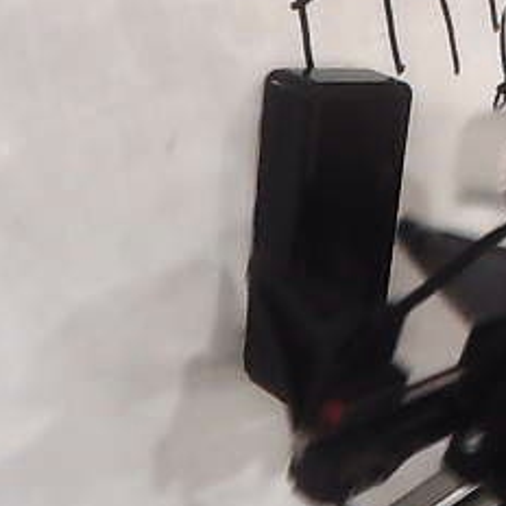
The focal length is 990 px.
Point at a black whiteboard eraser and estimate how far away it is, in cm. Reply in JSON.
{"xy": [334, 125], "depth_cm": 34.0}
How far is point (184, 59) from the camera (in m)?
0.33
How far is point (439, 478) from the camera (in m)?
0.50
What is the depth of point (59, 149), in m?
0.31
